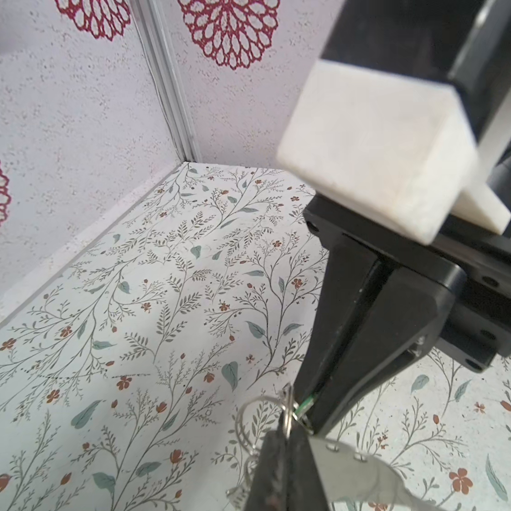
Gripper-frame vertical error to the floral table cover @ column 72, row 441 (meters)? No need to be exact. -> Down 0.20 m.
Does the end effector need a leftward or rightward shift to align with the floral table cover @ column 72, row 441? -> Left.
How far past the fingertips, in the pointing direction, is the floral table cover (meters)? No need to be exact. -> 0.15 m.
